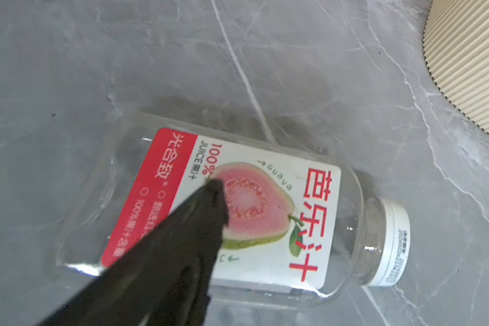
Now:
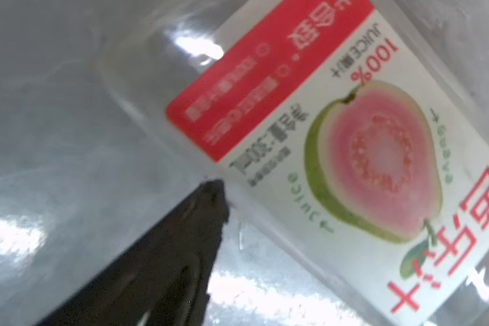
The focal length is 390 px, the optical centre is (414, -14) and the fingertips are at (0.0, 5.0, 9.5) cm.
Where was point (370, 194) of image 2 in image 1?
[248, 223]
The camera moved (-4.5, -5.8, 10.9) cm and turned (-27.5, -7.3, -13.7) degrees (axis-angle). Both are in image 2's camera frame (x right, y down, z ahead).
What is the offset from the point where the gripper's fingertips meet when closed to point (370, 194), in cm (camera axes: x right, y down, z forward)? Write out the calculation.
Same point in image 1: (248, 223)
Lens distortion: small
Without the rotation = (248, 223) rotated by (27.5, 7.3, 13.7) degrees = (299, -23)
Parallax in y = -23 - 194 = -217 px
Pixels from centre = -23 - (-14) = -9 px
Depth = (focal length × move down - pixels from centre × move ahead) / parallax = (390 × (-5.8) - (-9) × 10.9) / (-217) = (-2262 - (-98.1)) / (-217) = -2163.9 / (-217) = 10.0 cm
Right of the camera ≈ -1.1 cm
Down from the camera ≈ 5.0 cm
Offset = (right, down, depth) - fingertips = (-1.1, 5.0, 10.0) - (0.0, 5.0, 9.5) = (-1.1, 0.0, 0.5) cm
Between the fingers? yes
